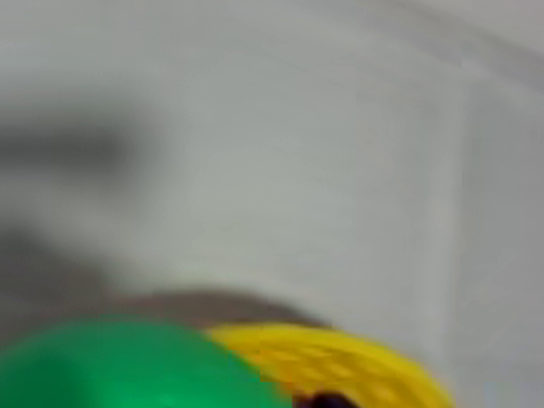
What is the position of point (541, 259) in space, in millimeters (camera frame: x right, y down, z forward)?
(178, 34, 490)

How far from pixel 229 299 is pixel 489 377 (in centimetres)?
17.8

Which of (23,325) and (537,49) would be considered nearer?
(23,325)

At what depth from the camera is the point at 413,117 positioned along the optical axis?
0.464 meters

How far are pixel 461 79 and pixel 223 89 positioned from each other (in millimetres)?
164

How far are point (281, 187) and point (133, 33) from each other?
114 millimetres

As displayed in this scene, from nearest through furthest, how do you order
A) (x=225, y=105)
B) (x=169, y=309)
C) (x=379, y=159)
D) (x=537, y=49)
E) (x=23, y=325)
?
(x=23, y=325), (x=169, y=309), (x=225, y=105), (x=379, y=159), (x=537, y=49)

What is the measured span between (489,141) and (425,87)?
0.056 meters

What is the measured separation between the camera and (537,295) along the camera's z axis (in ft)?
1.588

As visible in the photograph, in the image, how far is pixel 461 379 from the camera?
17.68 inches

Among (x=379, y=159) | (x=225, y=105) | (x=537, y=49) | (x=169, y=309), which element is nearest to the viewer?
(x=169, y=309)

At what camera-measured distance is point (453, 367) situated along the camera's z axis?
448 millimetres

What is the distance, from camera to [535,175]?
49.9cm

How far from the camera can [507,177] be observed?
488 millimetres

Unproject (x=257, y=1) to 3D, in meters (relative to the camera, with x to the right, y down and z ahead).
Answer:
(-0.007, -0.116, 0.434)

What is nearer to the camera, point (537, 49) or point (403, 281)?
point (403, 281)

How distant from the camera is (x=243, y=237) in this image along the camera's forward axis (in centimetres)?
40.6

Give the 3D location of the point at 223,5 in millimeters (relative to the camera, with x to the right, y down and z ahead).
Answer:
(-26, -111, 425)

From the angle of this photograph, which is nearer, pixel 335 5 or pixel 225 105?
pixel 225 105

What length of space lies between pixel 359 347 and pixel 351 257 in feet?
0.411

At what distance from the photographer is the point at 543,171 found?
1.651ft

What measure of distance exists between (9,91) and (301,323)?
0.193 metres

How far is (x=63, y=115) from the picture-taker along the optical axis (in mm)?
378
